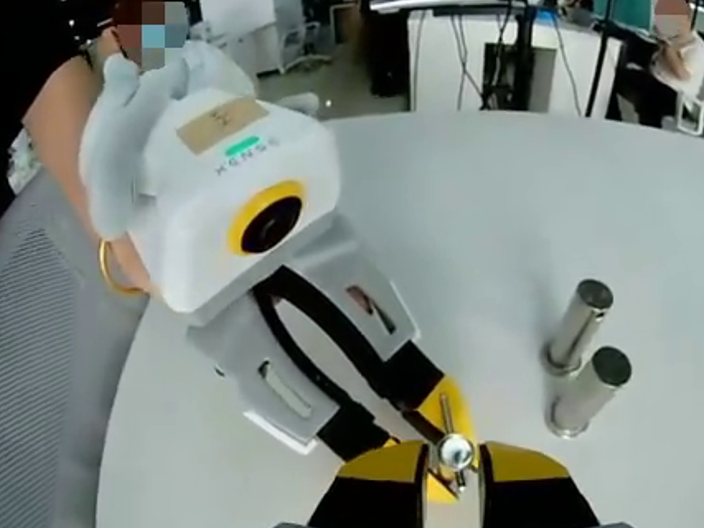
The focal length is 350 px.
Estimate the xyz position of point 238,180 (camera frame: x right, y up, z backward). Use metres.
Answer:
(-0.028, 0.020, -0.081)

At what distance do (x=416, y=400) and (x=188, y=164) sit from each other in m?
0.118

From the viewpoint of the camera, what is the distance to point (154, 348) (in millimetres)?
247

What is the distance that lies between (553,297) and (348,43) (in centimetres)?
432.9

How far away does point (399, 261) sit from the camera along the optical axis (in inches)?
10.22

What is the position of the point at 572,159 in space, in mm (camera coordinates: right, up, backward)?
(244, 127, -330)

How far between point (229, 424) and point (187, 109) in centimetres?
17.6

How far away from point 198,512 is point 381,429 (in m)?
0.136

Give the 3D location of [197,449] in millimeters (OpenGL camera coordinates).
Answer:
(-104, -110, -183)

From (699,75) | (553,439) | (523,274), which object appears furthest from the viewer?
(699,75)

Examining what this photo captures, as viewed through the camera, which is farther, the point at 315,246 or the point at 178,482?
the point at 178,482

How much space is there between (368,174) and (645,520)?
0.370 m

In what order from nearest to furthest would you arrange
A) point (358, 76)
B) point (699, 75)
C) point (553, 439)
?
point (553, 439) < point (699, 75) < point (358, 76)

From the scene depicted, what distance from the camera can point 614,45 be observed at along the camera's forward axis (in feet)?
4.036

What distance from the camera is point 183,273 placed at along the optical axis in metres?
0.089

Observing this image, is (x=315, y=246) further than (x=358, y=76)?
No

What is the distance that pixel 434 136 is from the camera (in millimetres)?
399

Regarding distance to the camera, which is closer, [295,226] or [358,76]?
[295,226]

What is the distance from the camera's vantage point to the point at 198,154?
0.263 feet

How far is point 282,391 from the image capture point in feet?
0.409

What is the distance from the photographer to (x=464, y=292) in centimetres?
22.8

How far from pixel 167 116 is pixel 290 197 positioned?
0.155 feet

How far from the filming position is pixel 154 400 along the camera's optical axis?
0.701 feet
